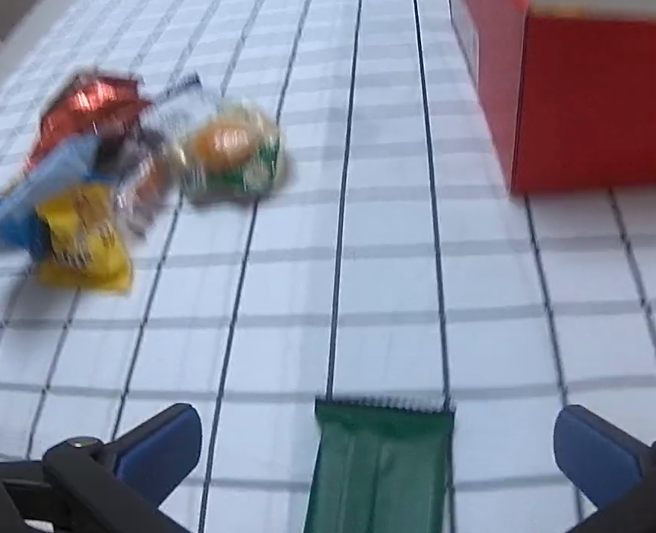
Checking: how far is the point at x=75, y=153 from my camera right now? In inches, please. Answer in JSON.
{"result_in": 10.4}
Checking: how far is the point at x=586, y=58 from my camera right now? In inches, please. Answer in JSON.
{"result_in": 8.3}
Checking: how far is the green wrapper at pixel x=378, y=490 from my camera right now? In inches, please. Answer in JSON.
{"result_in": 7.5}
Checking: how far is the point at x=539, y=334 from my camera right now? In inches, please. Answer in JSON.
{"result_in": 9.0}
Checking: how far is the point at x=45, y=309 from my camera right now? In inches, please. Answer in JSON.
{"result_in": 11.2}
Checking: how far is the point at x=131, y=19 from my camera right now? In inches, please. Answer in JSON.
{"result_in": 20.4}
